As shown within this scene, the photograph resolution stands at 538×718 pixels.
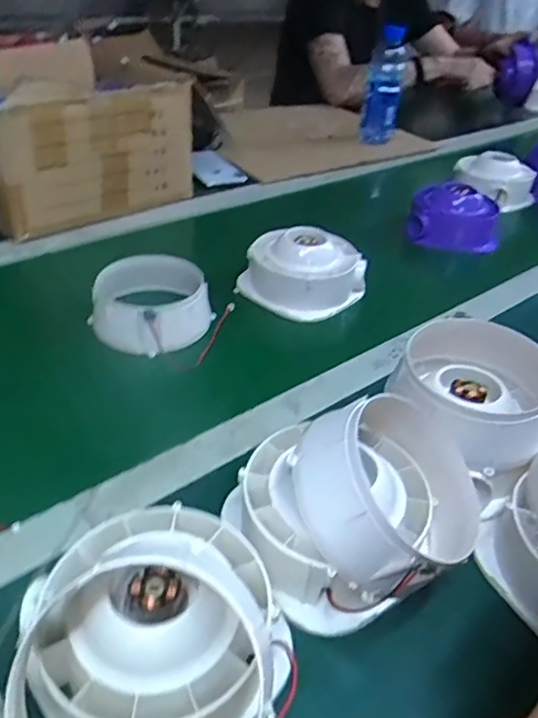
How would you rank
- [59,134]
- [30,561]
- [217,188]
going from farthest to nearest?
1. [217,188]
2. [59,134]
3. [30,561]

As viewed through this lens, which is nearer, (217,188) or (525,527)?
(525,527)

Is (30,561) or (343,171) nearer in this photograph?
(30,561)

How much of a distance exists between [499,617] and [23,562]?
31.9 centimetres

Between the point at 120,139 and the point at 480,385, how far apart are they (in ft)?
1.861

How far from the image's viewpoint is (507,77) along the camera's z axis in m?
1.376

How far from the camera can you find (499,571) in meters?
0.400

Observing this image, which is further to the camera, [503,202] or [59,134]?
[503,202]

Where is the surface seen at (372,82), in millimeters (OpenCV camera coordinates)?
(202, -537, 1114)

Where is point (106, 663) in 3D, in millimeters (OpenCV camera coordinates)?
(-83, 156, 294)

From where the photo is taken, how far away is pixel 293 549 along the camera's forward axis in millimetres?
366

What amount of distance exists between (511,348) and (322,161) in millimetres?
806

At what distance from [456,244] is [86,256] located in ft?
1.795

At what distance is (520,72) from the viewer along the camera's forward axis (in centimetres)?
136.9

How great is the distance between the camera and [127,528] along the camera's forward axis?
363 mm

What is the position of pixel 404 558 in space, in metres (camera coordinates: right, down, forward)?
(0.078, 0.114, 0.328)

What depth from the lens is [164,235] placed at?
90.9cm

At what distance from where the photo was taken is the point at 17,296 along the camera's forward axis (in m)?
0.798

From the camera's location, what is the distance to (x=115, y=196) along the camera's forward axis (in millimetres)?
796

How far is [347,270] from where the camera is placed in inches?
26.72

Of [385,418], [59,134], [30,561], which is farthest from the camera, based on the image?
[59,134]

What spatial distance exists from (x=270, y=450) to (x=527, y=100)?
1419mm

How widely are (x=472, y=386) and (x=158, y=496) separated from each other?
0.263 metres
